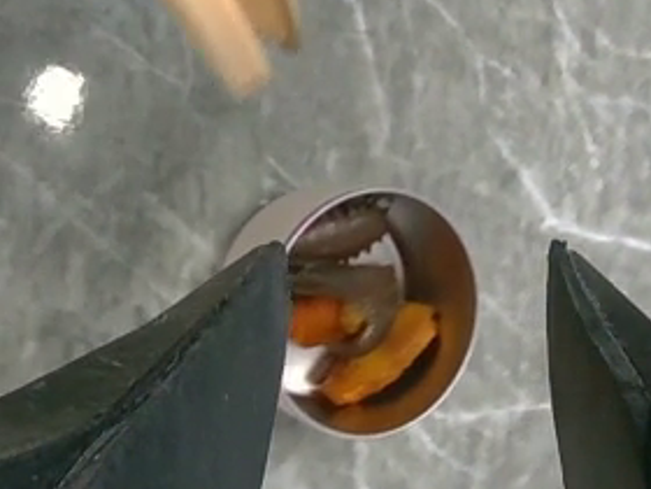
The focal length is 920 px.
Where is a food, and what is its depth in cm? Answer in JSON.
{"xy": [352, 380], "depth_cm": 45.4}
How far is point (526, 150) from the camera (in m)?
0.553
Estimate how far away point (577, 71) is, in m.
0.576
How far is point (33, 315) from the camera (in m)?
0.393
